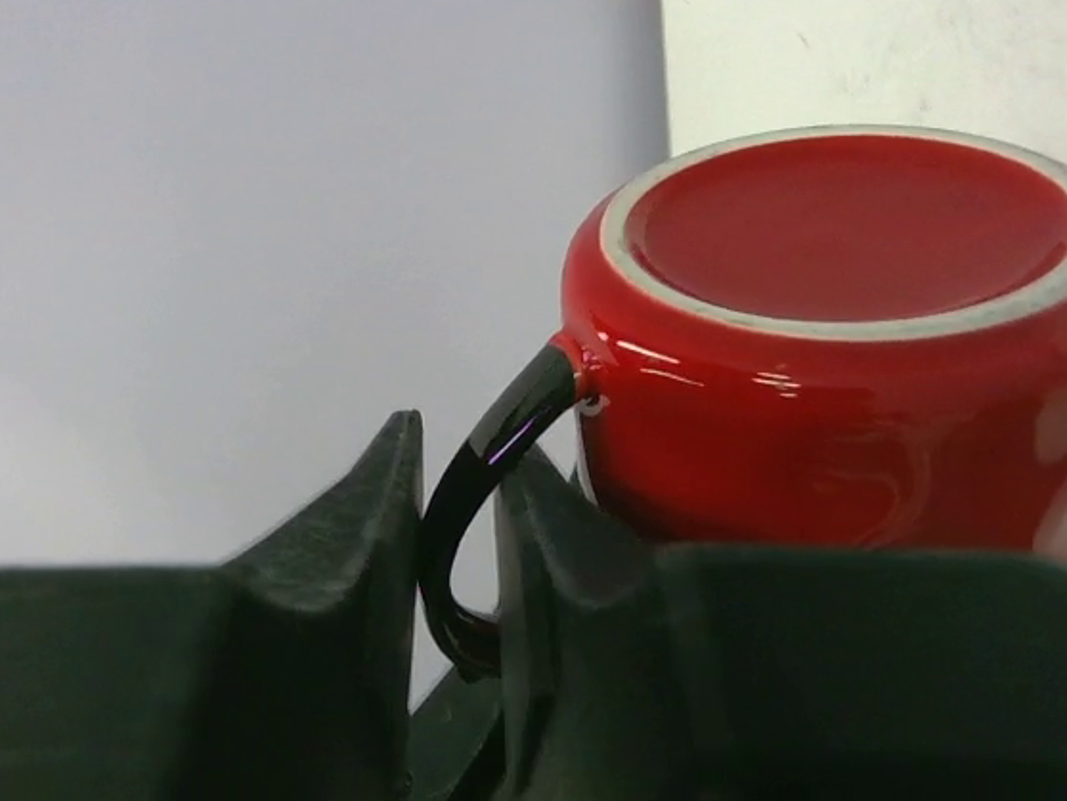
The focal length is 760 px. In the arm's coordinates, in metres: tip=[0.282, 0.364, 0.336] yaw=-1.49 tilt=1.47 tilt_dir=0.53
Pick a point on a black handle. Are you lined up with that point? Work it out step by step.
Black handle: at (484, 486)
Going straight down, the gripper lands: right of the picture
Offset right in the picture ≈ 0.025 m (measured parallel to the ground, though from here the point appears left of the landing spot)
Offset up in the picture ≈ -0.011 m
Picture right, in the arm's axes = (cos(yaw), sin(yaw)) = (cos(-1.49), sin(-1.49)) = (0.081, -0.997)
Picture up, in the arm's axes = (-sin(yaw), cos(yaw)) = (0.997, 0.081)
Move = offset right × picture right + offset up × picture up = 0.025 × (0.081, -0.997) + (-0.011) × (0.997, 0.081) = (-0.009, -0.026) m
New position = tip + move = (0.282, 0.364) + (-0.009, -0.026) = (0.273, 0.338) m
Length of the move = √((-0.009)² + (-0.026)²) = 0.028 m
Lined up (within 0.02 m)? 0.028 ≥ 0.02, so no
